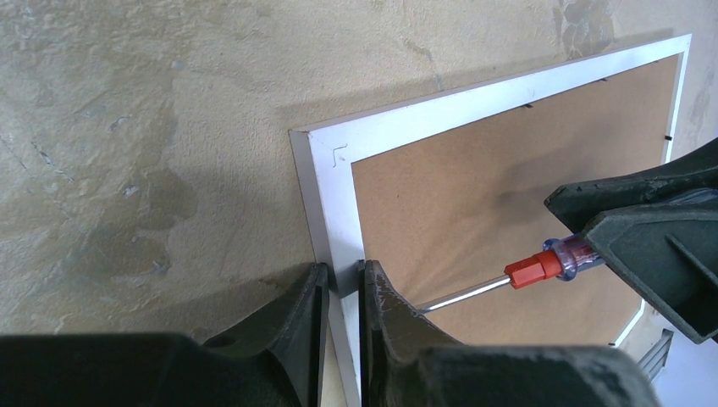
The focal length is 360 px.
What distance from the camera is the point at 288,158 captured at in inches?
5.32

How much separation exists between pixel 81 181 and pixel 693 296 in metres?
0.239

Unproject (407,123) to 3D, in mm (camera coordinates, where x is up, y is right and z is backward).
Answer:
(34, 18, -148)

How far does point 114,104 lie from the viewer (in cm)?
10.0

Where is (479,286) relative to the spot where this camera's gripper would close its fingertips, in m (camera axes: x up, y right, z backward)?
(-0.018, 0.071, -0.051)

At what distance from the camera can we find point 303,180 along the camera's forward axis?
0.447 ft

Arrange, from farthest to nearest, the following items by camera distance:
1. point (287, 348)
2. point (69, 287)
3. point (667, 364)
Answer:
point (667, 364) → point (69, 287) → point (287, 348)

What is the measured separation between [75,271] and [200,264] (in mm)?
34

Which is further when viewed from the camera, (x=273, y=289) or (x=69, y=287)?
(x=273, y=289)

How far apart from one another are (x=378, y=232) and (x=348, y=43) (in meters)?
0.077

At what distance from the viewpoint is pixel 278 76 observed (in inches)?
4.97

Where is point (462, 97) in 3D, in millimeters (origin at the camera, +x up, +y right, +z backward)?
(50, 45, -166)

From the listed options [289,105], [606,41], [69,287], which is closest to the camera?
[69,287]

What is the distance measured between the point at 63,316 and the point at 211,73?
8.3 cm

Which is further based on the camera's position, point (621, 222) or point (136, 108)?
point (621, 222)

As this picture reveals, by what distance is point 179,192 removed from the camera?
0.376ft

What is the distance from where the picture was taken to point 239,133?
12.2 centimetres

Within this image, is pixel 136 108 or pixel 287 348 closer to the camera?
pixel 287 348

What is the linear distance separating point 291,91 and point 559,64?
0.188 m

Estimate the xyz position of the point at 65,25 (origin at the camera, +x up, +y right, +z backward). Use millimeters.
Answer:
(46, -75, -90)

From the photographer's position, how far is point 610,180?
17.3cm

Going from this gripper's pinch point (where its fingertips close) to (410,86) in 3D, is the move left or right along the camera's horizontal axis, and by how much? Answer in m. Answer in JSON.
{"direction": "right", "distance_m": 0.028}

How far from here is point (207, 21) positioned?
0.109m

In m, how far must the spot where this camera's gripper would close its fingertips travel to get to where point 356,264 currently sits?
0.005

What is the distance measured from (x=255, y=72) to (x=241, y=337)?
0.086 metres

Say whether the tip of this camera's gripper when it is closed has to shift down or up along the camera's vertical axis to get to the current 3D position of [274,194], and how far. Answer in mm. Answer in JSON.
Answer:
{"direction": "up", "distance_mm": 30}

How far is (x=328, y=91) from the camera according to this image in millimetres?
139
